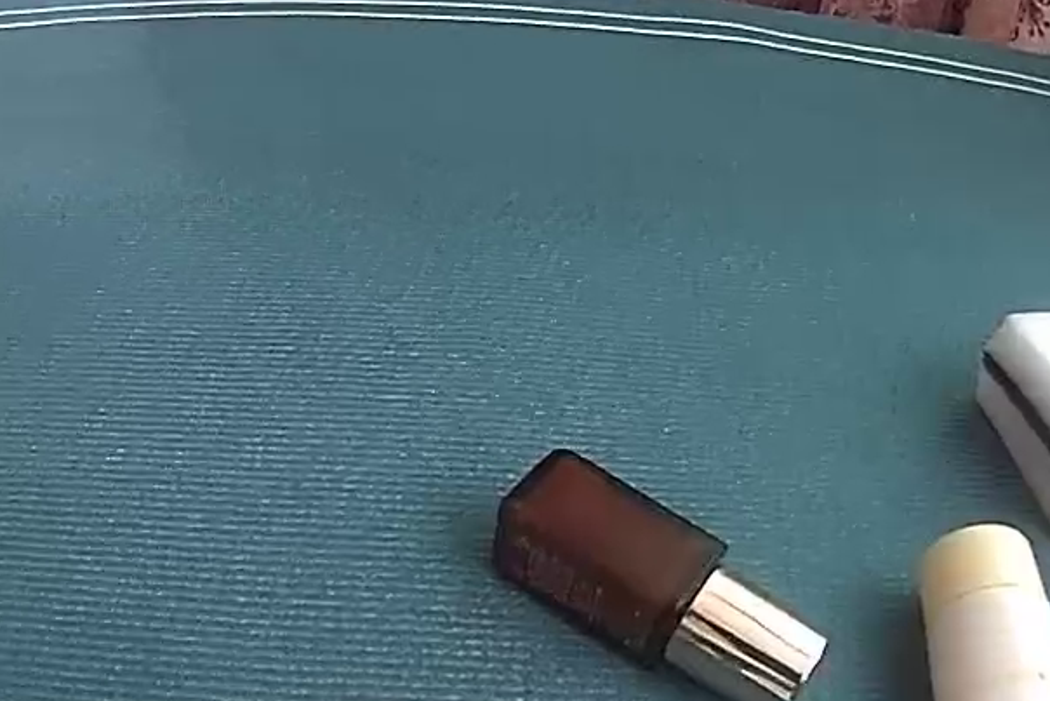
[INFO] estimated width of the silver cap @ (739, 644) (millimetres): 23
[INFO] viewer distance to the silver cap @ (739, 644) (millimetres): 167
